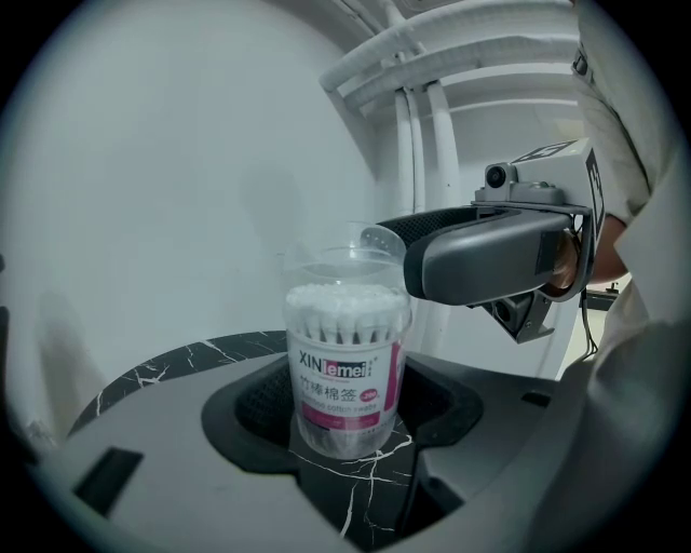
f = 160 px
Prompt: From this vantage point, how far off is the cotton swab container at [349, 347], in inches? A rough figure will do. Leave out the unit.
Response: 2

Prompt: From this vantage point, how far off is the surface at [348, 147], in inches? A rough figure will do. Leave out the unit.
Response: 33

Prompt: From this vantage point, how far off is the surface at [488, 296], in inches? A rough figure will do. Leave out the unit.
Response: 2

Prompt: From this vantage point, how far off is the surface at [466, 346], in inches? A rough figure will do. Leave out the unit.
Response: 28

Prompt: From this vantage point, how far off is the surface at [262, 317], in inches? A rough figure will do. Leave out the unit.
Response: 23

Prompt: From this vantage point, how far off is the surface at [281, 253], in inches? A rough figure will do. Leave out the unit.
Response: 25

